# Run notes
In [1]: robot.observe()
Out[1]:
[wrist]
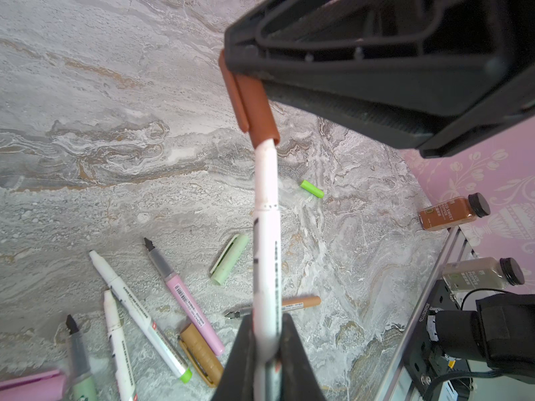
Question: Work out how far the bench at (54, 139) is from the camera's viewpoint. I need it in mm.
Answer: 208 mm

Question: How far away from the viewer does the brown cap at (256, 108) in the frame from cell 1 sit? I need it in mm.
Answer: 83 mm

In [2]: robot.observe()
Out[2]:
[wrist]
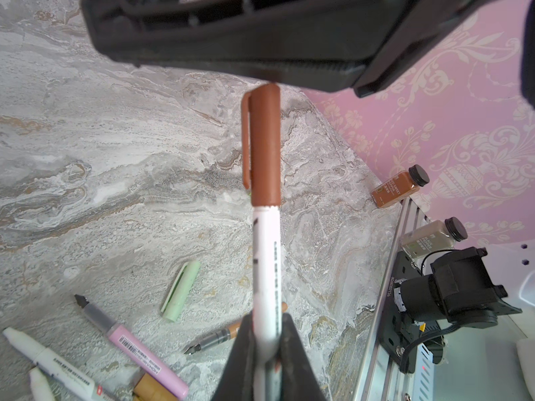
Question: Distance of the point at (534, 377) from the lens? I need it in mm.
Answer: 479 mm

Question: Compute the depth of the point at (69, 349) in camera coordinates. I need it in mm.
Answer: 181 mm

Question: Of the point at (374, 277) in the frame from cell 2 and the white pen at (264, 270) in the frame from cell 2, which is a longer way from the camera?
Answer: the point at (374, 277) in the frame from cell 2

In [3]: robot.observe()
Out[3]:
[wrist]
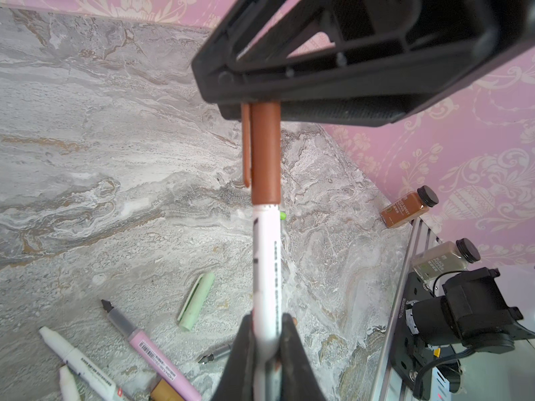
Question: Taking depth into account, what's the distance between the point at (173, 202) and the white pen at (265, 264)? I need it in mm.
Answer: 249 mm

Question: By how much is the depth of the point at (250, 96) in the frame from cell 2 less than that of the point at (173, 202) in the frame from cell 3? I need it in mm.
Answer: 217 mm

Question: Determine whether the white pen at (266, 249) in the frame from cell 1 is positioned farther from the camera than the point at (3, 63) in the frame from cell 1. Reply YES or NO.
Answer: NO

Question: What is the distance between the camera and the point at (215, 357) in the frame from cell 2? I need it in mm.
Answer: 227 mm

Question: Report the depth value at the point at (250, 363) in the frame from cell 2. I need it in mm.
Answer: 69 mm

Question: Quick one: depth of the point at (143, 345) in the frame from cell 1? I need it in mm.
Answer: 192 mm

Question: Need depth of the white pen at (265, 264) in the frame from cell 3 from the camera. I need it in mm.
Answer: 78 mm

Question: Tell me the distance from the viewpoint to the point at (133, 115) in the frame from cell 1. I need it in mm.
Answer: 252 mm

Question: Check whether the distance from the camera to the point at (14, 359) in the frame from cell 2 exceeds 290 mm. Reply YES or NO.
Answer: NO

